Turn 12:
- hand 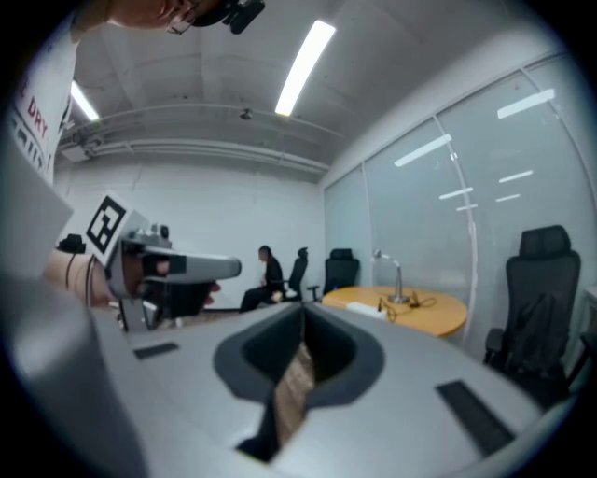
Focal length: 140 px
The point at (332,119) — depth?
2.30 m
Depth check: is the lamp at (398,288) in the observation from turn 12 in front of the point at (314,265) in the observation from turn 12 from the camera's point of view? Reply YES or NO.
YES
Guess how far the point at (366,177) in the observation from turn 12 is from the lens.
1.77 m
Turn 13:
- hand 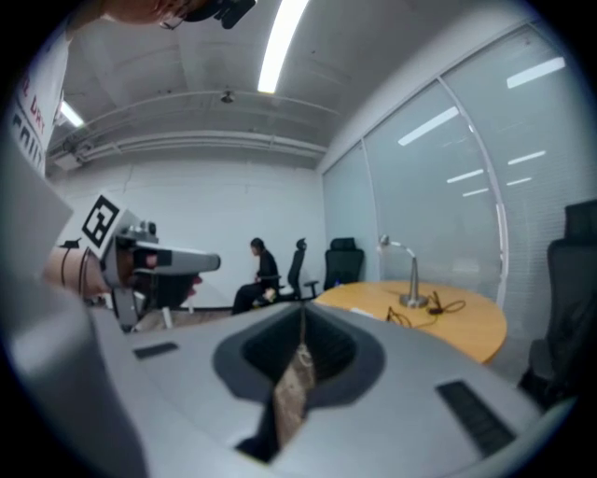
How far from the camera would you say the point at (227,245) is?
2.16 m
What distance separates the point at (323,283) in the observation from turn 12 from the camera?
2.78 m
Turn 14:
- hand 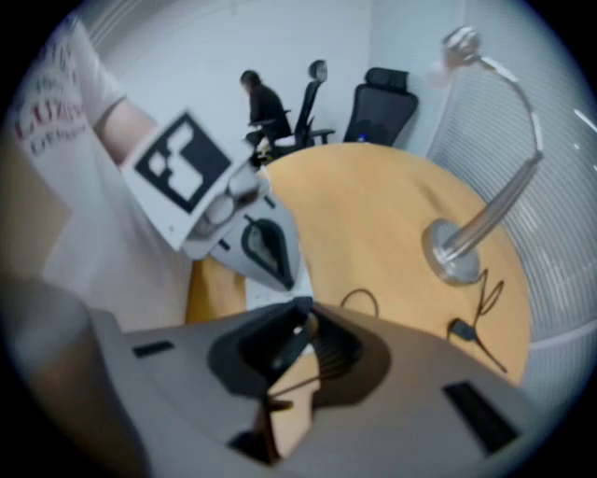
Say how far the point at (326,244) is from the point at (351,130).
1.24 m
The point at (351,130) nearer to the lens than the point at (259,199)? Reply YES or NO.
NO
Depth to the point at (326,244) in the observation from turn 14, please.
0.26 m
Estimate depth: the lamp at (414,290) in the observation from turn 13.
0.57 m
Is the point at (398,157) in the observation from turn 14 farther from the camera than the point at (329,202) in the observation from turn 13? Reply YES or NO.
NO
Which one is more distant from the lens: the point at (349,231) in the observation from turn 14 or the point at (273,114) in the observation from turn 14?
the point at (273,114) in the observation from turn 14
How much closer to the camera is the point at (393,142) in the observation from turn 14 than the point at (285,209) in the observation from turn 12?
1.98 m
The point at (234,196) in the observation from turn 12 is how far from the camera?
2.47 m
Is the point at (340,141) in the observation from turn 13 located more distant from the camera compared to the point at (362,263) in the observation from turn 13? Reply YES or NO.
YES
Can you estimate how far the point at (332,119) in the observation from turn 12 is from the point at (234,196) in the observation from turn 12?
2.47 m
